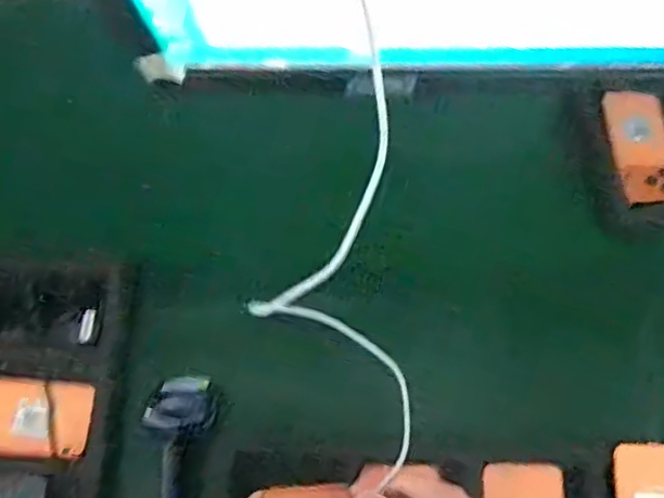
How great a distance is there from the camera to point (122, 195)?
0.792 metres

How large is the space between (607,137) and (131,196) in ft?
1.965

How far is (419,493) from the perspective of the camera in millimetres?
513

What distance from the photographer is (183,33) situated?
0.358 metres

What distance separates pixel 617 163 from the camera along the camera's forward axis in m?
0.845

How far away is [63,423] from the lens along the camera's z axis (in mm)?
759

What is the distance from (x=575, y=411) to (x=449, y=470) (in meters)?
0.135

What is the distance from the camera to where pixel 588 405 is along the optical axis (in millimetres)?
637

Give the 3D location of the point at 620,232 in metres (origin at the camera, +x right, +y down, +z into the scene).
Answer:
(0.373, -0.021, 0.838)

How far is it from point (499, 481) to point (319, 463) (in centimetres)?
17.4

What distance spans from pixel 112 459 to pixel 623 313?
0.561 metres

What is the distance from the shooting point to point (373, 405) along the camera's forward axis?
66.2cm

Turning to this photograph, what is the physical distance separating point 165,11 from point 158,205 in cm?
47.3

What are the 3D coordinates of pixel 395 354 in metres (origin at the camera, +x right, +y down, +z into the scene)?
(0.064, 0.104, 0.666)

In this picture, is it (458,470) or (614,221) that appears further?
(614,221)

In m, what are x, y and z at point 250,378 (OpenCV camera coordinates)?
(-0.084, 0.136, 0.720)

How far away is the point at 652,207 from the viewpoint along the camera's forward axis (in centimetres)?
84.2

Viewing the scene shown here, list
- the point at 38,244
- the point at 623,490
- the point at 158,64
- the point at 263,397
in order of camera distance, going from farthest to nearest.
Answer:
1. the point at 38,244
2. the point at 263,397
3. the point at 623,490
4. the point at 158,64

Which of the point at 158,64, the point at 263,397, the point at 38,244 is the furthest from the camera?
the point at 38,244

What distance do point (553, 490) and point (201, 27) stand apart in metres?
0.518

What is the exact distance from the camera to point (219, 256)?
76.7 cm

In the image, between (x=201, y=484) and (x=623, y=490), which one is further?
(x=201, y=484)

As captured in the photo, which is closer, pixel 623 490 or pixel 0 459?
pixel 623 490
